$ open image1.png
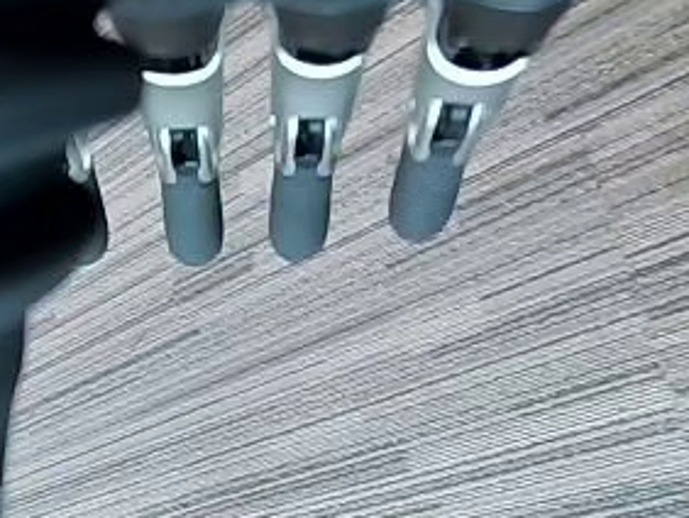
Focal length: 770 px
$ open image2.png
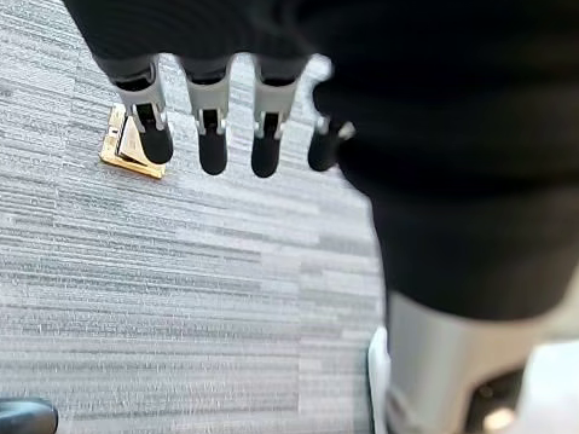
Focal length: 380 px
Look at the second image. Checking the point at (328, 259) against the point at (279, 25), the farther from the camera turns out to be the point at (328, 259).
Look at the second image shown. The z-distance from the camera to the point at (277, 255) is 676 millimeters.
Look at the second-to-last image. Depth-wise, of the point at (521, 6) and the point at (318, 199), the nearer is the point at (521, 6).
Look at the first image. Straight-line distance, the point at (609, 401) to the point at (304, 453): 252 millimeters.
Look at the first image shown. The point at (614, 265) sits 678 millimeters from the camera.
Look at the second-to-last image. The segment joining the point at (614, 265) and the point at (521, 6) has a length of 608 millimeters.
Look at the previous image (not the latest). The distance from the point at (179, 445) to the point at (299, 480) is 146 millimeters.
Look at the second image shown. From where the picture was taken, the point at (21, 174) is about 506 millimeters away.
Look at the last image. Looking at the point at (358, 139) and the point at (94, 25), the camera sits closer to the point at (358, 139).
